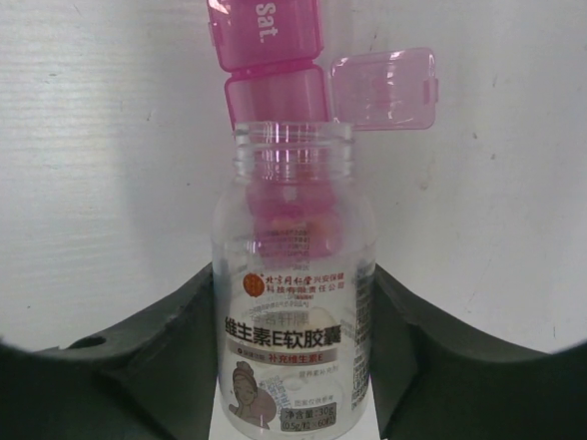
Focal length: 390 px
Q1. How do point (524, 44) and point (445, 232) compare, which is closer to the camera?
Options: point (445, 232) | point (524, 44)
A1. point (524, 44)

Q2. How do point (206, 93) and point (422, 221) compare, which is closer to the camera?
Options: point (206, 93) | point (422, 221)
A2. point (206, 93)

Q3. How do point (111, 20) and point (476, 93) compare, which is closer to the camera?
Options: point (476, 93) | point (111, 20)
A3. point (111, 20)

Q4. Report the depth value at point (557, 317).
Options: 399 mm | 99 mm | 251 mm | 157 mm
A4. 251 mm

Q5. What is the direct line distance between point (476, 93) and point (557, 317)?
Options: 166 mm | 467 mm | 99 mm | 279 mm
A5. 166 mm

